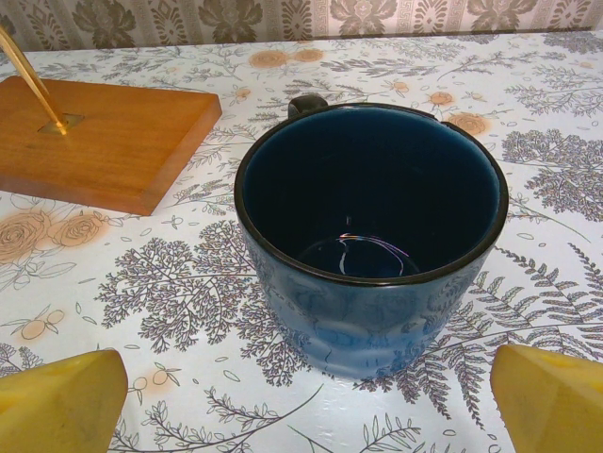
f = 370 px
- Kindly provide the distance between pixel [323, 235] and the dark blue mug at [367, 283].
- ~10.1 centimeters
- Kindly provide the distance between pixel [426, 337] and pixel [332, 374].
- ~5.0 centimeters
- Kindly provide the distance between pixel [480, 213] and pixel [252, 306].
- ~11.8 centimeters
- Kindly provide the distance between pixel [39, 345] and pixel [537, 132].
- ~34.3 centimeters
